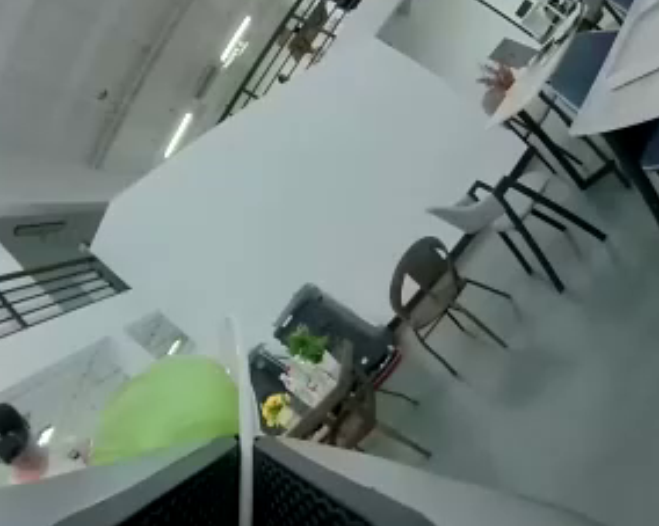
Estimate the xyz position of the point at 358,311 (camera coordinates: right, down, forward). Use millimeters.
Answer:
(300, 494, 3587)

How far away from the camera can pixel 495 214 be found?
172.2 cm

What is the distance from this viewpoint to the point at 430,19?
5.36 metres

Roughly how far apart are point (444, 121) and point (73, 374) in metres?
4.47

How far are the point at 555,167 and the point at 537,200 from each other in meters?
1.44

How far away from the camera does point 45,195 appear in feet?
14.03

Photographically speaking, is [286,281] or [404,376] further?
[286,281]

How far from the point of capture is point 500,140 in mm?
3299

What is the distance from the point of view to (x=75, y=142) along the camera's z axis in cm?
516.7

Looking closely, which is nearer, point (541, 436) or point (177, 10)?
point (541, 436)

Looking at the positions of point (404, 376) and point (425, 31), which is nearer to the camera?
point (404, 376)

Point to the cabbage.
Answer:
(156, 413)

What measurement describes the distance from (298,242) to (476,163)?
1.93m

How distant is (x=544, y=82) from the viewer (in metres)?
1.52

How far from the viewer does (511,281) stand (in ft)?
7.59

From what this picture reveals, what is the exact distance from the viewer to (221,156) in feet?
11.85

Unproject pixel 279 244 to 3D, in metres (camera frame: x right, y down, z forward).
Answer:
(-0.515, -0.195, 3.630)

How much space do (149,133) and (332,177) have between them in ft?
17.00
